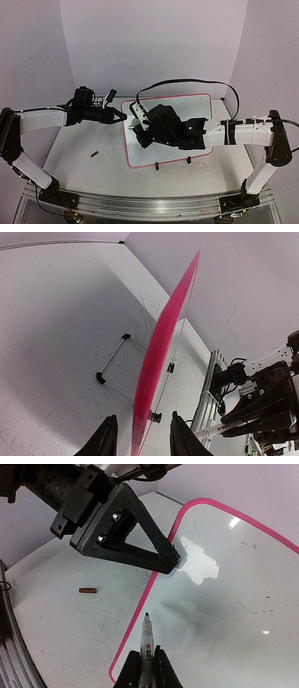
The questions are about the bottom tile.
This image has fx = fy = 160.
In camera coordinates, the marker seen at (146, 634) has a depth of 0.113 meters.
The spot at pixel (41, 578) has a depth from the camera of 0.388 meters.
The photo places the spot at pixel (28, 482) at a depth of 0.130 meters.
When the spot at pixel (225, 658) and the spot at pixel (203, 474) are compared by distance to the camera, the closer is the spot at pixel (225, 658).
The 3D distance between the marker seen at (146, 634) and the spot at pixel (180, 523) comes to 0.103 meters.
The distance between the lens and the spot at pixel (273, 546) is 0.109 meters.
